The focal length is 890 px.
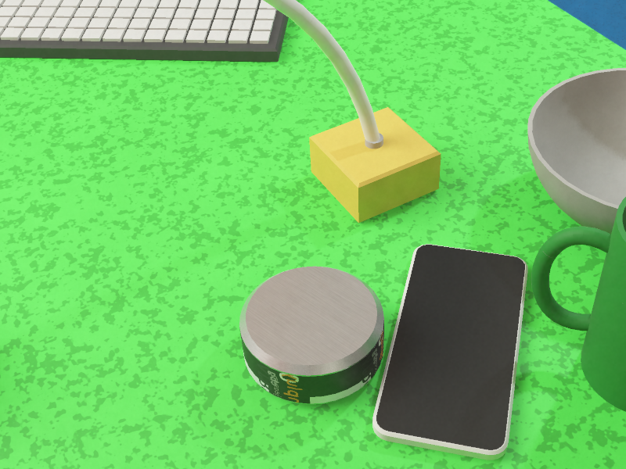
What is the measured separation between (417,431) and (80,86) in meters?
0.45

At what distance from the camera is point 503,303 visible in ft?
1.82

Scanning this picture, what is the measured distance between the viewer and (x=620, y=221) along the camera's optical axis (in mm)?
453

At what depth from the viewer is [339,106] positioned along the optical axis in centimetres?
73.1

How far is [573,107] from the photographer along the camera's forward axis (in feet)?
2.12

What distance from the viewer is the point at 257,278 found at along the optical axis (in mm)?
592

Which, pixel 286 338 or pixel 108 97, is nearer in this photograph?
pixel 286 338

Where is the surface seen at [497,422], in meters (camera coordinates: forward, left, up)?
(0.492, -0.102, -0.104)

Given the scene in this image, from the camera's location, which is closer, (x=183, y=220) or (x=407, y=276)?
(x=407, y=276)

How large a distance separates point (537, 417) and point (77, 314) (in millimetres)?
293

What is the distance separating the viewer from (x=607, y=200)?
627 millimetres

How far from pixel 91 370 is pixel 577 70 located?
1.547 feet

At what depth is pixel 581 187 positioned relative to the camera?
2.086ft

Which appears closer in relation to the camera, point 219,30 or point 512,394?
point 512,394

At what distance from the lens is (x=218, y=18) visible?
812mm

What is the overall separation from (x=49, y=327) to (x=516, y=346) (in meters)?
0.29

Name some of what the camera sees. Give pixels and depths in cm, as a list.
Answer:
- can (312, 334): 50.9 cm
- mug (606, 308): 47.6 cm
- phone (454, 353): 52.8 cm

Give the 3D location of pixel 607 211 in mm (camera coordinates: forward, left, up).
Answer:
(542, -179, 14)
